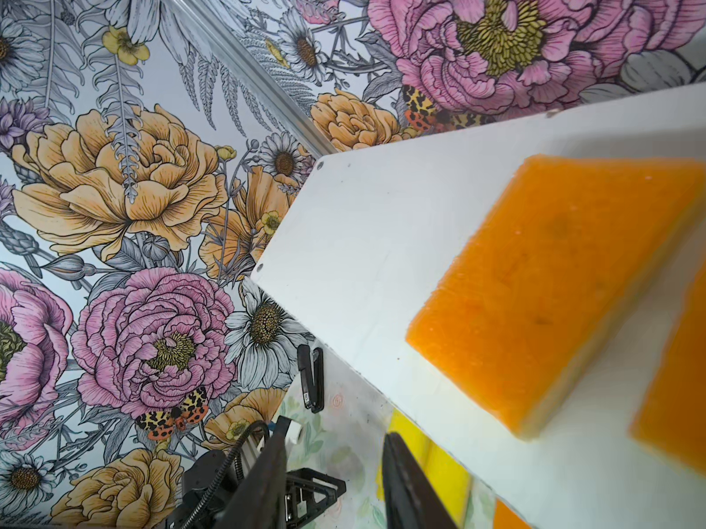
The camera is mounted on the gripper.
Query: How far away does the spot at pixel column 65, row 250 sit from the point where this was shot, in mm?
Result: Somewhere near 529 millimeters.
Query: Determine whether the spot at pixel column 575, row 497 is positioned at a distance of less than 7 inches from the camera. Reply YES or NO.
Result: YES.
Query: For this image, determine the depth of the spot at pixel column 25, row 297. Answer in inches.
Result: Depth: 19.8 inches.
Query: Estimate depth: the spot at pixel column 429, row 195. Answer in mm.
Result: Maybe 241 millimeters.
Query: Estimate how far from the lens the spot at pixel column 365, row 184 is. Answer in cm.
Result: It's 31.8 centimeters away.
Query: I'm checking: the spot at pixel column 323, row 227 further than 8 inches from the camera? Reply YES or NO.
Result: YES.
